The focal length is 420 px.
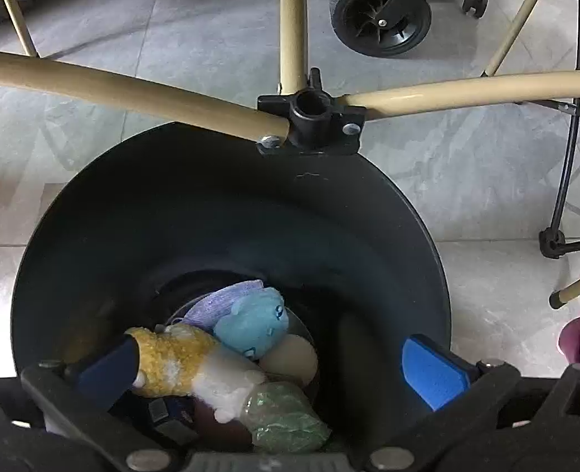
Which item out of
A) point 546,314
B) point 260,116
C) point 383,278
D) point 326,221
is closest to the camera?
point 260,116

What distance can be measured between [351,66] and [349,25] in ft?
0.233

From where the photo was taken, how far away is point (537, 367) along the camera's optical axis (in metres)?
0.466

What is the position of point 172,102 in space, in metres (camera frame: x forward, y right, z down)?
(0.159, -0.047, -0.054)

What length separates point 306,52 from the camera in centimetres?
19.4

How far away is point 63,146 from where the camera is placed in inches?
20.78

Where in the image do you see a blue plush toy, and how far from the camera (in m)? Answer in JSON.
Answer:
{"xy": [253, 324], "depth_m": 0.385}

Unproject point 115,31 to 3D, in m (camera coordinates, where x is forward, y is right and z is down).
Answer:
(0.641, -0.313, -0.370)

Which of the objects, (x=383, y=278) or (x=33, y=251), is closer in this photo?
(x=33, y=251)

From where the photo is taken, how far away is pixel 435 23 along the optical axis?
74.9 centimetres

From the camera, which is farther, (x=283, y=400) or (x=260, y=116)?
(x=283, y=400)

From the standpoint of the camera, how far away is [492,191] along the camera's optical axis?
22.66 inches

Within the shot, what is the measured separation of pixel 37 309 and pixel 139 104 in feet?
0.395

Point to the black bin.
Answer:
[186,210]

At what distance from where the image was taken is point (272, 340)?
386 mm

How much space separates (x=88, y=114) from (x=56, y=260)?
0.439m

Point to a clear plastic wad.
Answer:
(286, 416)

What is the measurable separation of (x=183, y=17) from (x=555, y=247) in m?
0.732

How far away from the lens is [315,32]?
68.0cm

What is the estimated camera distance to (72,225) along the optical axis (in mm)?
210
